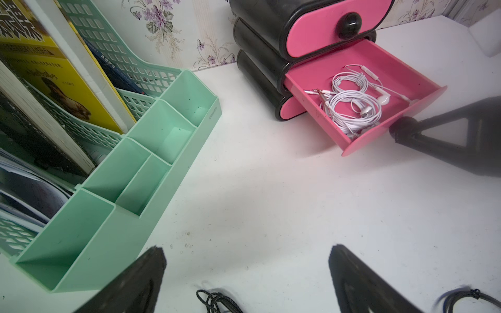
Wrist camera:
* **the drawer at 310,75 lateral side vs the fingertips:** Right.
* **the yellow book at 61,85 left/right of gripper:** Left.
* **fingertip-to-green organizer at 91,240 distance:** 0.184 m.
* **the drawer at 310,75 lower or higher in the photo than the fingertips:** Higher.
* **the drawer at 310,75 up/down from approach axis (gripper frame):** 0.066 m up.
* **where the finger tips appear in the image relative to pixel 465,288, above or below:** Above.
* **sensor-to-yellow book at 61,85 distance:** 0.282 m.
